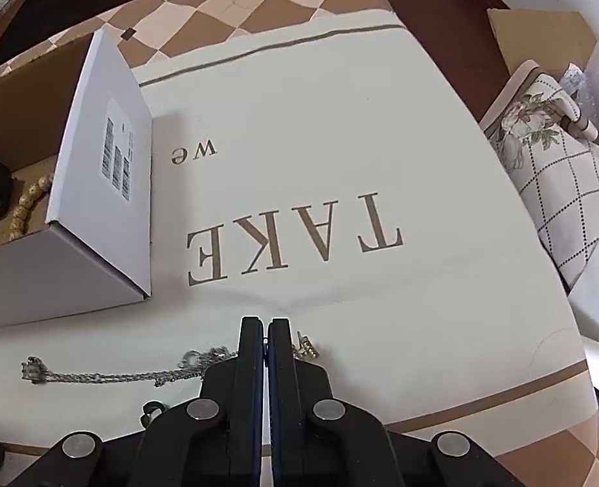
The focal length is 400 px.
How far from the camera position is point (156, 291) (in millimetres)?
173

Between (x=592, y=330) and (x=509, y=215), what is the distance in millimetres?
371

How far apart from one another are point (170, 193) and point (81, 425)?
12.4 centimetres

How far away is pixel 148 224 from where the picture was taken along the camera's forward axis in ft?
0.607

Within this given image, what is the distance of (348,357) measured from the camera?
151 millimetres

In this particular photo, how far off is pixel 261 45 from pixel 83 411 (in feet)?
0.782

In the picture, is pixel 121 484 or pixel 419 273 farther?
pixel 419 273

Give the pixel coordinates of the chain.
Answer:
[112,375]

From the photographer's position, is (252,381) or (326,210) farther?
(326,210)

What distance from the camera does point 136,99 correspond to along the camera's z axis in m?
0.196

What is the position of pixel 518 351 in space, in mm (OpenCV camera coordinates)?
(90, 44, 142)

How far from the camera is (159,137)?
0.705 feet

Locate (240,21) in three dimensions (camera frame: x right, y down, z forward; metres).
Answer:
(-0.040, -0.161, 0.257)

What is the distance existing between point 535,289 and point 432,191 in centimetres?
6.6

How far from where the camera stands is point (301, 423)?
7.9 cm

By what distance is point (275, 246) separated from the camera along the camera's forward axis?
175mm

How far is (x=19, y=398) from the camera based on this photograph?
155mm

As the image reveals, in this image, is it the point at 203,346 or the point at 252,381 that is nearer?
the point at 252,381
